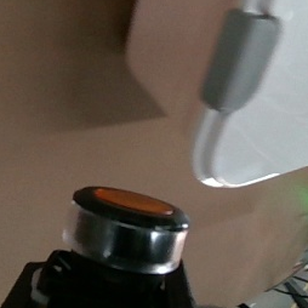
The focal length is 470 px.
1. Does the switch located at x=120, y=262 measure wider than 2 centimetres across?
Yes
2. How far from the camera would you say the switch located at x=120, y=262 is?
About 5.1 inches
